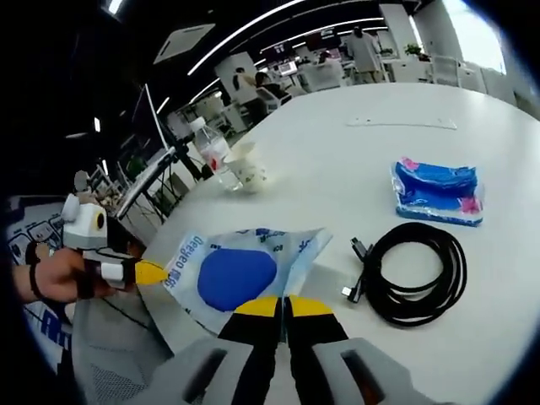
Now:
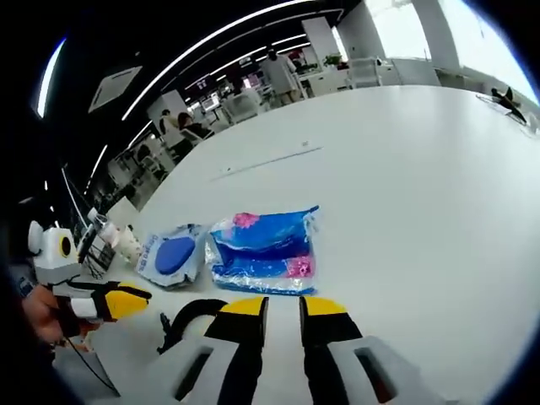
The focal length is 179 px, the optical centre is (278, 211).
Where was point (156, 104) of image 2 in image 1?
[224, 63]
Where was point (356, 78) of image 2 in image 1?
[437, 73]
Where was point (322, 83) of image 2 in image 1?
[405, 71]
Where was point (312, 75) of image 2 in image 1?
[392, 60]
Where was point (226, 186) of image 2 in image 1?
[367, 134]
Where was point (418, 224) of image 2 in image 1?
out of view
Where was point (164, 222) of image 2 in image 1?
[284, 154]
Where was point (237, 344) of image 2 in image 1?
on the gripper
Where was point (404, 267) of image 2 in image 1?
out of view
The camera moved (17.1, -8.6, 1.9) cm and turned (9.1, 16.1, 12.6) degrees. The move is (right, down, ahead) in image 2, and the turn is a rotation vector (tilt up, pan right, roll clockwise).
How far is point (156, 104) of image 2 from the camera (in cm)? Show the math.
Match in image 1: (224, 63)
Lens distortion: too large to triangulate
Depth ≈ 325.8 cm
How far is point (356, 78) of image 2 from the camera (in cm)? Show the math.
Match in image 1: (437, 73)
Lens distortion: too large to triangulate
Depth ≈ 194.5 cm
